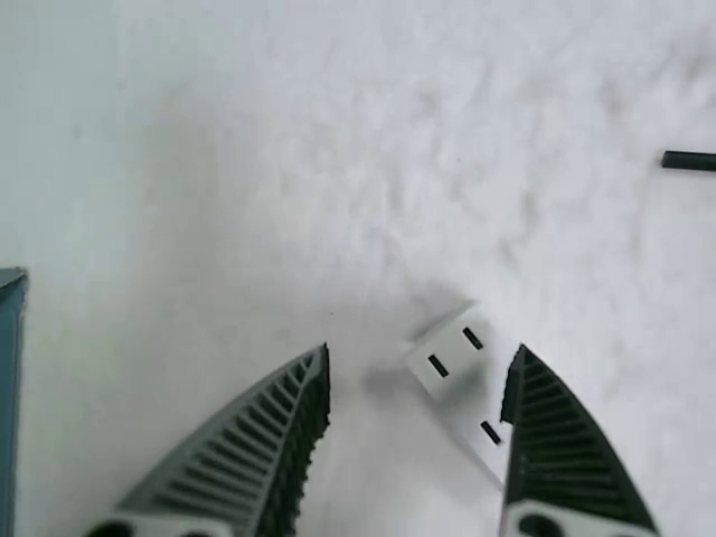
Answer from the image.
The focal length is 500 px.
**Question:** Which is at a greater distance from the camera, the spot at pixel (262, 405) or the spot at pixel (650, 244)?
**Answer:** the spot at pixel (650, 244)

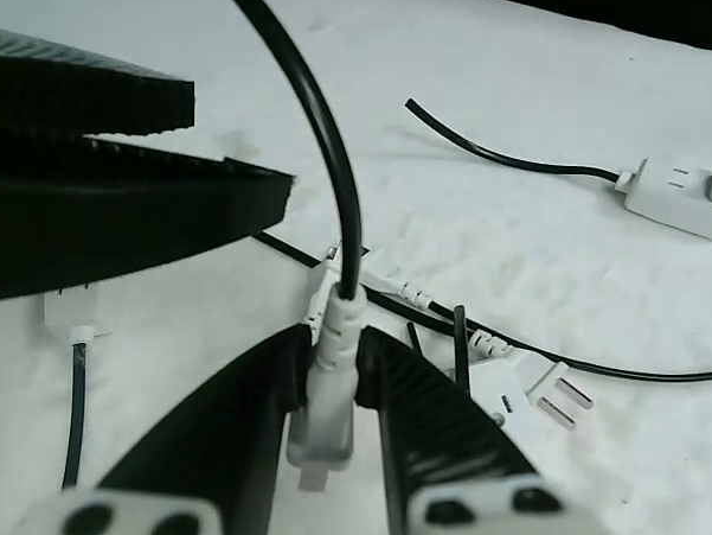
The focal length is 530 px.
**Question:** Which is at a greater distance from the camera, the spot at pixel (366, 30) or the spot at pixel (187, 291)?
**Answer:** the spot at pixel (366, 30)

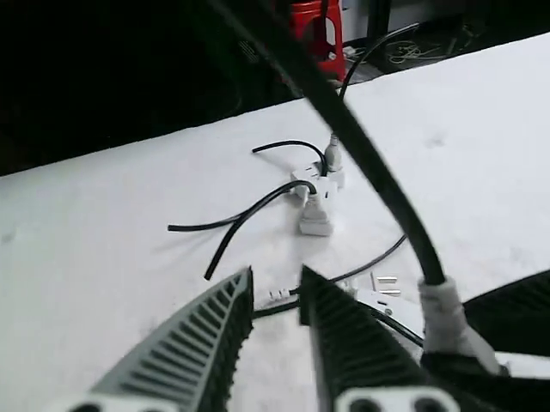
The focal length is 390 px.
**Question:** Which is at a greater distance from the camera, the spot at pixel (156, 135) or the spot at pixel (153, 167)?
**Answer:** the spot at pixel (156, 135)

